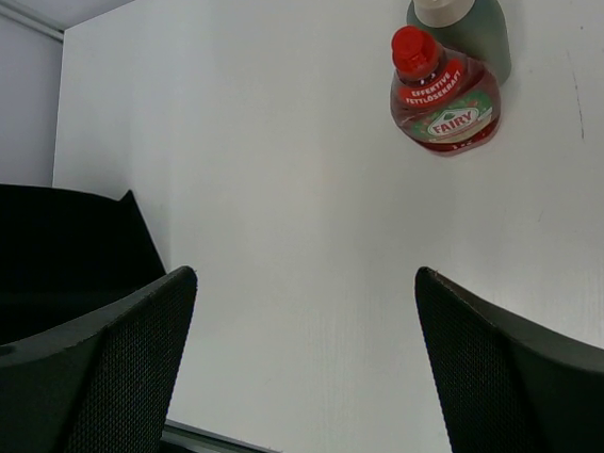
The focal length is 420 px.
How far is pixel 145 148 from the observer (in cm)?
69.7

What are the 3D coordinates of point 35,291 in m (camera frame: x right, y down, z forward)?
(-0.318, 0.078, 0.499)

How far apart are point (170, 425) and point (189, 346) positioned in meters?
0.12

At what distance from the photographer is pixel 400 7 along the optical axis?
491mm

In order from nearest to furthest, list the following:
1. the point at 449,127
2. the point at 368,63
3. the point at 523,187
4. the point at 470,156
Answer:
the point at 449,127
the point at 523,187
the point at 470,156
the point at 368,63

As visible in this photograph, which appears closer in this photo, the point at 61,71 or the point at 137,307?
the point at 137,307

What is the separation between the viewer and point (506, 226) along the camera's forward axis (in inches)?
16.43

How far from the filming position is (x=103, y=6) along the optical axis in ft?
2.53

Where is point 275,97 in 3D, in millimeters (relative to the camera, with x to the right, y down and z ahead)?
(-37, -178, 573)

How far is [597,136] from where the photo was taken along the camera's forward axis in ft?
1.26

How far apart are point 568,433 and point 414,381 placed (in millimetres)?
420

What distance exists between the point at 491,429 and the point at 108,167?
0.78 meters

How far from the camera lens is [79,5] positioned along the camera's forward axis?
77.0 cm

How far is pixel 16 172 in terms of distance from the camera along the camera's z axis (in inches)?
31.20

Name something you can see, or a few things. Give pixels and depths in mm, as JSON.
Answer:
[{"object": "red bottle", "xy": [445, 107], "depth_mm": 331}]

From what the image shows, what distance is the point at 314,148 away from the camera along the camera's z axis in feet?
1.76

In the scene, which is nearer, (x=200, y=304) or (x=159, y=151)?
(x=200, y=304)

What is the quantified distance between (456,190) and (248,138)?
11.61 inches
